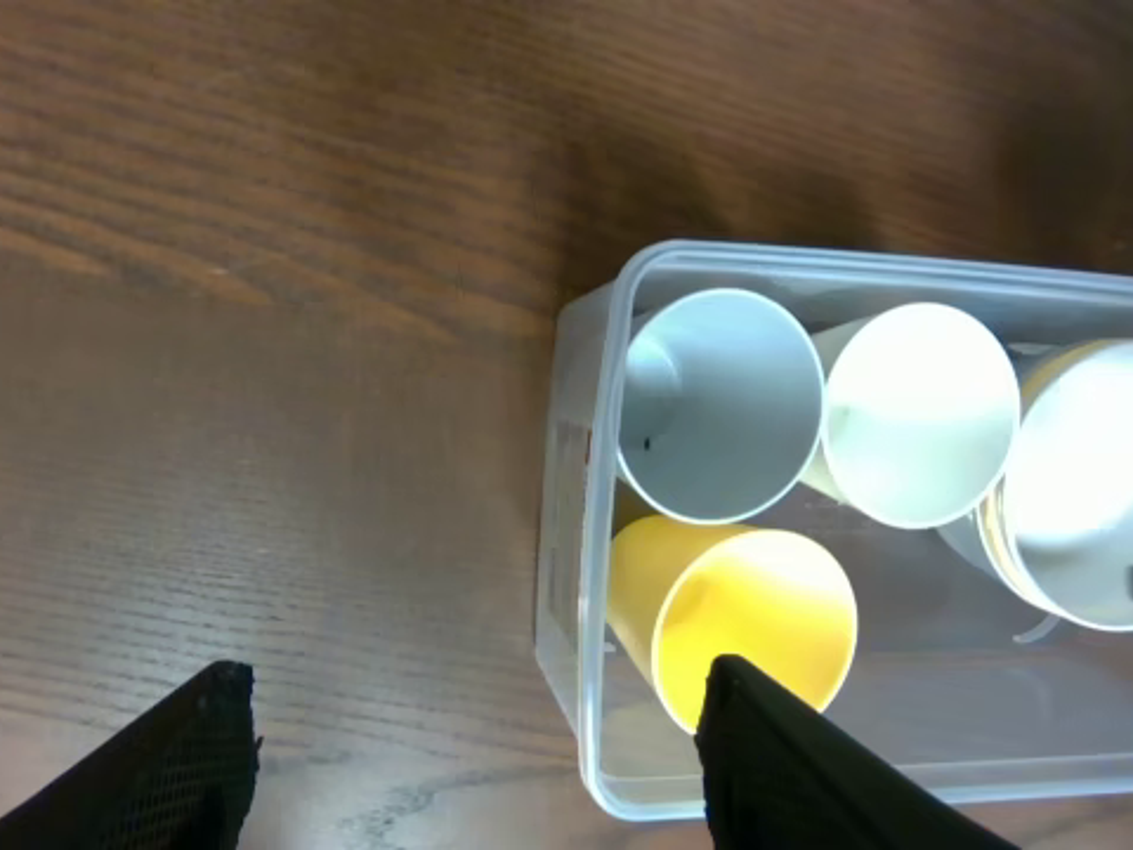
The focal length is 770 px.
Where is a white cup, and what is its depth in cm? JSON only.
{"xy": [721, 416], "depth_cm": 30.1}
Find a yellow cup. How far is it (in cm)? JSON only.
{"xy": [721, 589], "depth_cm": 31.3}
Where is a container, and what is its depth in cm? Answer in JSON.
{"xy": [1013, 716], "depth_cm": 39.3}
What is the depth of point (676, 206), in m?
0.336
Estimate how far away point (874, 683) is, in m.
0.376
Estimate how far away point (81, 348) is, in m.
0.295
